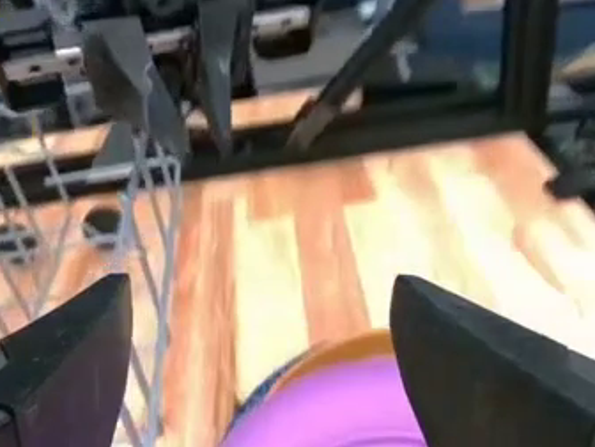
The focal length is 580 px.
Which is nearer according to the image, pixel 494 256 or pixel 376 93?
pixel 494 256

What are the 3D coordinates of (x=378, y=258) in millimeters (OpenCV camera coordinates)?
(61, 27, 473)

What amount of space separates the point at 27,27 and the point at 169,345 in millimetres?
248

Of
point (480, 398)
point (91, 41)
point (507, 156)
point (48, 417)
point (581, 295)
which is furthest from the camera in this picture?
point (507, 156)

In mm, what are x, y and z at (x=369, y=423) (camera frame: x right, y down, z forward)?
(29, 83, 249)

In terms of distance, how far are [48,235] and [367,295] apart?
0.33 meters

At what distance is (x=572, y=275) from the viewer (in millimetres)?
431

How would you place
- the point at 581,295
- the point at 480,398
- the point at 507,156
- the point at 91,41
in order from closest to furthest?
1. the point at 480,398
2. the point at 91,41
3. the point at 581,295
4. the point at 507,156

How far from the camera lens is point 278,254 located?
19.39 inches

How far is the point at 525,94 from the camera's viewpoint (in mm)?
555

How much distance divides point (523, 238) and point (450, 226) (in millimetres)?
54

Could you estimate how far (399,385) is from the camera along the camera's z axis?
0.26 m

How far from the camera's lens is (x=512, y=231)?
1.570 feet

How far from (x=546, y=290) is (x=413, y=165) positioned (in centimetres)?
19.3

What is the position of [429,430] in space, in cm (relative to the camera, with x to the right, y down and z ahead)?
(2.0, 3.3, 9.6)

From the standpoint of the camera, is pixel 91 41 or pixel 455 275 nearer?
pixel 91 41

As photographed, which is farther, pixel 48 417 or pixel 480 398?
pixel 480 398

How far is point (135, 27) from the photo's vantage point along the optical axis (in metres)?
0.27

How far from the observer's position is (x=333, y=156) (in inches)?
23.74

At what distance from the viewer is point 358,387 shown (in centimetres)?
26.1

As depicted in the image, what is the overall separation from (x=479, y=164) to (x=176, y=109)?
1.206 feet

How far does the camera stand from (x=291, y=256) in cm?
48.8

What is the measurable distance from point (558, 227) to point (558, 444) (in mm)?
441
